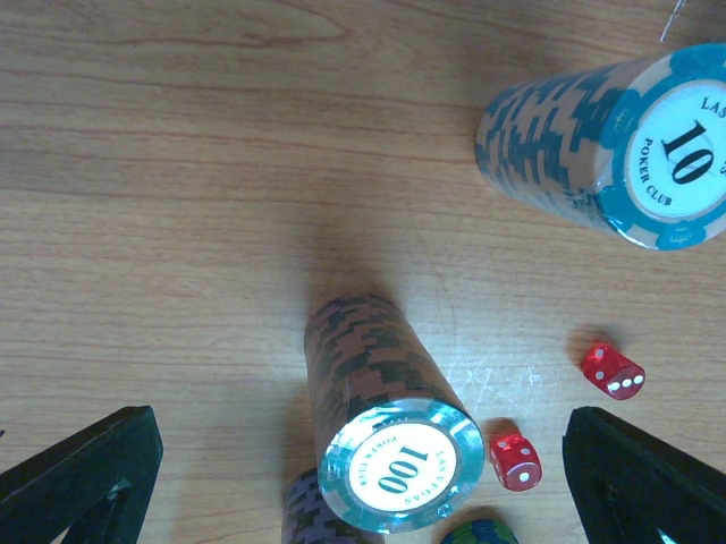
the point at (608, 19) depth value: 14 centimetres.
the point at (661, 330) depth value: 18 centimetres.
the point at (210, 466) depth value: 18 centimetres.
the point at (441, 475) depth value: 11 centimetres.
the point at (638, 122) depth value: 8 centimetres.
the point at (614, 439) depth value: 8 centimetres.
